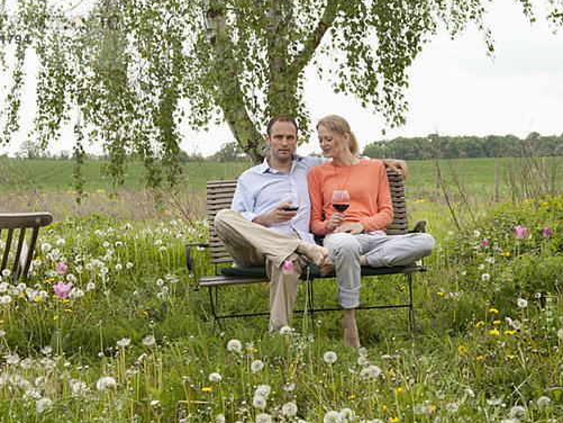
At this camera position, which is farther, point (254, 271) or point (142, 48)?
point (142, 48)

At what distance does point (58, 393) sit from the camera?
2721 millimetres

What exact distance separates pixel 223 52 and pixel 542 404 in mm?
3959

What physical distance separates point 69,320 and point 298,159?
182 centimetres

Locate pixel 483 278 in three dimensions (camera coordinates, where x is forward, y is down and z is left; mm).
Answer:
(4101, 413, -1249)

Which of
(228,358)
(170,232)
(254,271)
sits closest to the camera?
(228,358)

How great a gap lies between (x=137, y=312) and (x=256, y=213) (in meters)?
1.06

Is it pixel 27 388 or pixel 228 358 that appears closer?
pixel 27 388

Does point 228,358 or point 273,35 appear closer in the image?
point 228,358

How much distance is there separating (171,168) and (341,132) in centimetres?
232

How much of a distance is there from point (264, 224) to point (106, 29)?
3394 millimetres

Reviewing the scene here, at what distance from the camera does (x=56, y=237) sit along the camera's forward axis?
687 centimetres

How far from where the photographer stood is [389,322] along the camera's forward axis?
4504mm

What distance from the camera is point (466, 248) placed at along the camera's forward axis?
229 inches

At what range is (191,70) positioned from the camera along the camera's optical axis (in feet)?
24.3

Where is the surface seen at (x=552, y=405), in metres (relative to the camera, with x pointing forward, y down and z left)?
(2.69, 0.79, -1.10)

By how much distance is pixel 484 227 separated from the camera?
605 cm

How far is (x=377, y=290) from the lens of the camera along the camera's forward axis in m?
5.29

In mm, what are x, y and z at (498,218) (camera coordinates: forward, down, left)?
(6117, 67, -1997)

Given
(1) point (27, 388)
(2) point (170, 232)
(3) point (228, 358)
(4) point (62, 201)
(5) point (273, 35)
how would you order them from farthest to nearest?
(4) point (62, 201) → (2) point (170, 232) → (5) point (273, 35) → (3) point (228, 358) → (1) point (27, 388)

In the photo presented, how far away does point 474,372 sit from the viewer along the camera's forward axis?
3.21 meters

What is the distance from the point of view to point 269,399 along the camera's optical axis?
2.74m

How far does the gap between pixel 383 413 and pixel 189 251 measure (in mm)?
2139
